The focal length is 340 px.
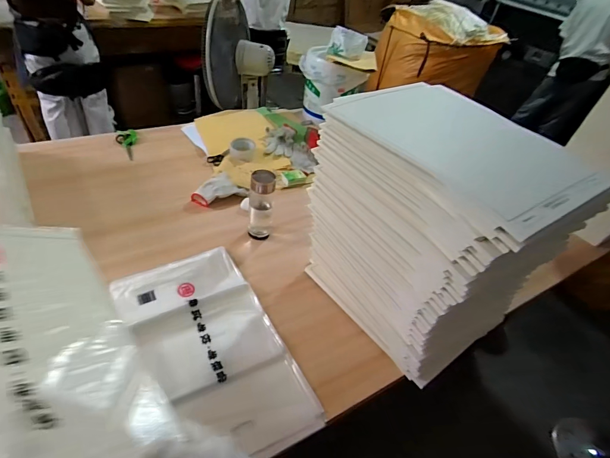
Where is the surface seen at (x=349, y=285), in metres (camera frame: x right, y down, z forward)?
(0.096, 0.129, 0.773)

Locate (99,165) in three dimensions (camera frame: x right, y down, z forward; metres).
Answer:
(-0.652, -0.197, 1.064)

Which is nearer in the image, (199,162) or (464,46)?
(199,162)

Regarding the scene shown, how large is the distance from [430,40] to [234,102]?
112.6 centimetres

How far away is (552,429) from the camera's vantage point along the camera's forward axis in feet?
4.365

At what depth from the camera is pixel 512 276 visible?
66.7cm

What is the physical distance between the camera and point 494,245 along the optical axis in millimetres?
444

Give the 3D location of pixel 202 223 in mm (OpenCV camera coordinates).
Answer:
(-299, -13, 983)

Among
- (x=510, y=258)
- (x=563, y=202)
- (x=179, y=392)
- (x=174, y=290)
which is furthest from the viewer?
(x=174, y=290)

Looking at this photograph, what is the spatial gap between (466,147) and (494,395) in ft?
3.923

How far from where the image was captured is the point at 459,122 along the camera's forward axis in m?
0.682

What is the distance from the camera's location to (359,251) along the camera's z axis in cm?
68.8

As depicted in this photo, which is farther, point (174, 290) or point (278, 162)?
point (278, 162)

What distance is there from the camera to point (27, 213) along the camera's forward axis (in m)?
0.803

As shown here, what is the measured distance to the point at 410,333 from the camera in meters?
0.626

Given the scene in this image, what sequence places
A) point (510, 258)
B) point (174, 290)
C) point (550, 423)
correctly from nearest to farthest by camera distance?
point (510, 258)
point (174, 290)
point (550, 423)

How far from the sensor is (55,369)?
1.111ft

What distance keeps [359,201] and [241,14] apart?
1.259 meters

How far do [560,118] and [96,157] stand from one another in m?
2.642

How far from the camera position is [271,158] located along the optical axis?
123.1 cm

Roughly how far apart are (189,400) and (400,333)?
40.6 cm

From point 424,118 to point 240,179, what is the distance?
61.9 centimetres

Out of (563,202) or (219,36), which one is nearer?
(563,202)
